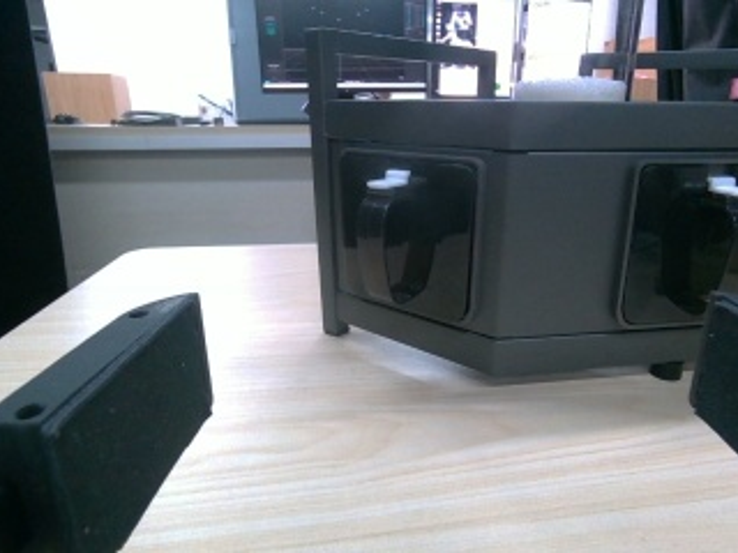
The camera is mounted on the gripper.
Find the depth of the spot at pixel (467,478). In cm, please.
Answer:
15.5 cm.
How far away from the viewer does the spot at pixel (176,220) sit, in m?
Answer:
About 1.568 m.
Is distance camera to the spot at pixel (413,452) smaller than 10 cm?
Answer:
No.
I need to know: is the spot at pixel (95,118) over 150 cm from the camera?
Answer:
Yes.
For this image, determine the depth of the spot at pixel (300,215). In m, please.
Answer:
About 1.603 m from the camera.
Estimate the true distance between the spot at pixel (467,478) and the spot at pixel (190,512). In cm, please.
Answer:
About 8.2 cm apart.
